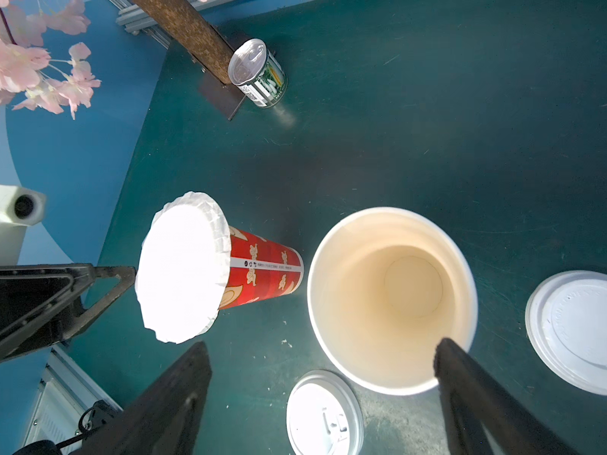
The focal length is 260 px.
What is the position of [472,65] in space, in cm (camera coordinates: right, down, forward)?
(20.9, -18.6, 29.4)

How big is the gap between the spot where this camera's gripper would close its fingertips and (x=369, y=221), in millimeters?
83

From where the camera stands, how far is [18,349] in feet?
0.690

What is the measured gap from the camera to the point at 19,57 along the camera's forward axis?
0.235m

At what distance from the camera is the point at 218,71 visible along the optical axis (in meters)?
0.456

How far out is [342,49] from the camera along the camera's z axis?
1.276 ft

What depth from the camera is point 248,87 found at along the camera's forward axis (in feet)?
1.295

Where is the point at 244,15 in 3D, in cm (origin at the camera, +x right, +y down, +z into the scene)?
(-12.2, -41.4, 52.0)

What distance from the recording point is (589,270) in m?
0.219

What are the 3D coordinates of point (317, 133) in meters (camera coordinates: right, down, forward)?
(0.022, -0.134, 0.381)

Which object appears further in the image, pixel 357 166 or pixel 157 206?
pixel 157 206

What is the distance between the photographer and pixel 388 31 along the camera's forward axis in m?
0.357

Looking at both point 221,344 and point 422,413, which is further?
point 221,344

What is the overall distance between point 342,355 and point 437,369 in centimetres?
5.6

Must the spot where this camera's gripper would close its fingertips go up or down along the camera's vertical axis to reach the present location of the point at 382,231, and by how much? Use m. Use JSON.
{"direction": "up", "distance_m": 0.044}

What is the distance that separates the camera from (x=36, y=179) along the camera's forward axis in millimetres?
509

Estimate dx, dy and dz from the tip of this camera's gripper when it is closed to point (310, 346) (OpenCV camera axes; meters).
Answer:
(0.005, 0.093, 0.231)

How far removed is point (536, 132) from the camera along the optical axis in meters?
0.253

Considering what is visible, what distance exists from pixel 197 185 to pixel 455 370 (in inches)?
19.19

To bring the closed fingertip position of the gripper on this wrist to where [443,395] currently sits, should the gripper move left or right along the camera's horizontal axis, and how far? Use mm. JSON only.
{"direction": "right", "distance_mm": 45}

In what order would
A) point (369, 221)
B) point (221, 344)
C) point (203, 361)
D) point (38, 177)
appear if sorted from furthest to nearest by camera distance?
point (38, 177) → point (221, 344) → point (369, 221) → point (203, 361)

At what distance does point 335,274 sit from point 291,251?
0.571 feet

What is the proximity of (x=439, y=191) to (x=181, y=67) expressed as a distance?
24.50 inches

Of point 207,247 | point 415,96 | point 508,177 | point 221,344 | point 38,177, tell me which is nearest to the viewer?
point 207,247

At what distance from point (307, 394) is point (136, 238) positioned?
453 millimetres

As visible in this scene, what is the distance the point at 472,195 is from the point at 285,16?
0.446 m

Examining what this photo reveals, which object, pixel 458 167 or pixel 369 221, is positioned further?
pixel 458 167
